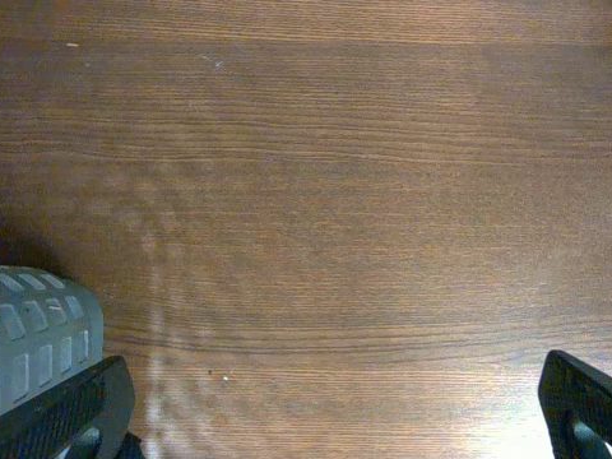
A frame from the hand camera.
Prompt: From the camera, how far is the spot at 444,259? Report lengths in inches. Reply in plain English.
Response: Depth: 13.6 inches.

Prompt: How far does the camera sit from the spot at 245,102? Report lengths in inches. Reply in plain English.
Response: Roughly 14.3 inches from the viewpoint.

Prompt: What's the distance to the spot at 38,211 from the camera position? Report lengths in inches. Reply in plain English.
Response: 14.7 inches.

Prompt: I'd like the distance from the camera to the spot at 287,296. Report lengths in inches. Reply in plain English.
Response: Roughly 14.0 inches from the viewpoint.

Prompt: The spot at 561,255 — depth? Report lengths in inches. Reply in plain English.
Response: Roughly 13.3 inches.

Prompt: What is the direct line distance between the spot at 245,102 and the spot at 38,211? Report lengths in inches. Reply in plain English.
Response: About 7.9 inches apart.

Prompt: From where this photo was taken, how far away is the spot at 386,190? Report lengths in inches. Reply in plain English.
Response: 13.8 inches from the camera.

